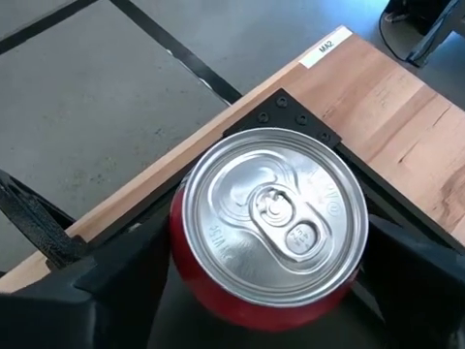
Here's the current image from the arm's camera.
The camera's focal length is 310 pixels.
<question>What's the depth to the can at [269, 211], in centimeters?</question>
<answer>8.6 cm</answer>
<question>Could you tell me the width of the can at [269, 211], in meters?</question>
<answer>0.052 m</answer>
